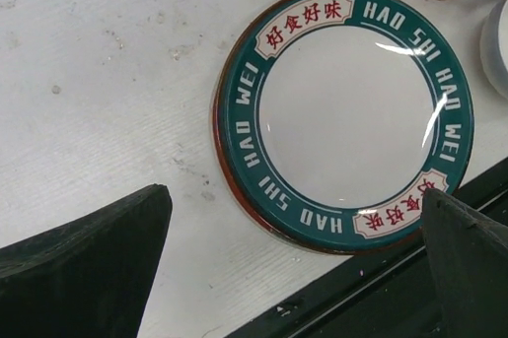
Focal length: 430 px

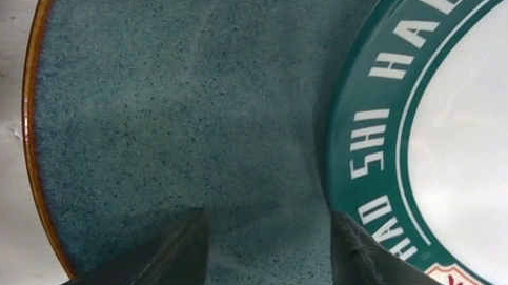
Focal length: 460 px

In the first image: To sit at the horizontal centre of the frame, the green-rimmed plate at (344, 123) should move left.
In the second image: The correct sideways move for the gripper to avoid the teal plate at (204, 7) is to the right.
